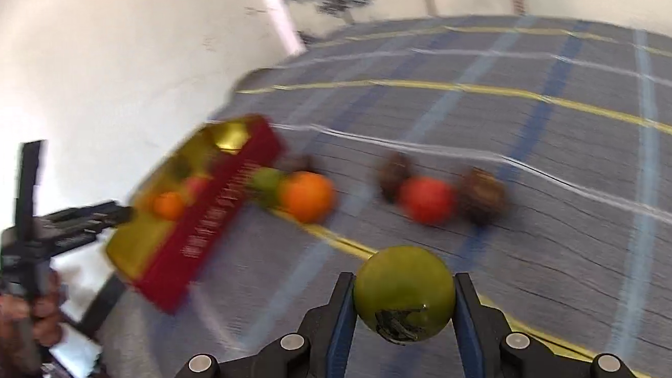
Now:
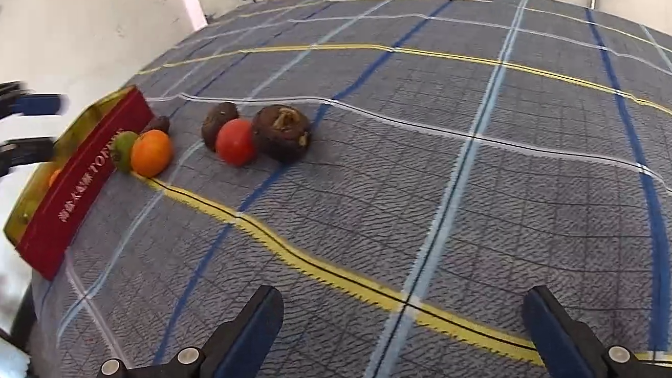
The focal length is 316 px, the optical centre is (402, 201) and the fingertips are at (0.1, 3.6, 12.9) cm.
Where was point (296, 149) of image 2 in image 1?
[493, 214]
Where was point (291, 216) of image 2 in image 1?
[505, 287]
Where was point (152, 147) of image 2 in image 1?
[312, 193]
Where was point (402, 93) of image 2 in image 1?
[570, 154]
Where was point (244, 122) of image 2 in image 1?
[439, 183]
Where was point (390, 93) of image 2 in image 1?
[560, 154]
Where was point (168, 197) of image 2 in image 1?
[335, 248]
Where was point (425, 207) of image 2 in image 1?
[619, 281]
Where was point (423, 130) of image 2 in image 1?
[601, 198]
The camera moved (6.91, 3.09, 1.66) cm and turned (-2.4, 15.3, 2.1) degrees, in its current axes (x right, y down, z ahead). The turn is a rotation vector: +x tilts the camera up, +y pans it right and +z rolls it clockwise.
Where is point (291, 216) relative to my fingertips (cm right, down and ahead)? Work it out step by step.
In image 1: (505, 287)
Lens distortion: too large to triangulate
Estimated depth ≈ 15.8 cm
Right of the camera ≈ -5.8 cm
Down from the camera ≈ 0.8 cm
Offset = (right, down, depth) − fingertips = (-5.8, 0.8, 15.8) − (0.1, 3.6, 12.9) = (-5.9, -2.8, 2.9) cm
Is that point where the fingertips would close? no
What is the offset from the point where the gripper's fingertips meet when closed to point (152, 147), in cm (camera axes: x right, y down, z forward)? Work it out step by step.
In image 1: (312, 193)
Lens distortion: too large to triangulate
Estimated depth ≈ 18.9 cm
Right of the camera ≈ -19.7 cm
Down from the camera ≈ -4.2 cm
Offset = (right, down, depth) − fingertips = (-19.7, -4.2, 18.9) − (0.1, 3.6, 12.9) = (-19.8, -7.8, 6.0) cm
Is that point where the fingertips would close? no
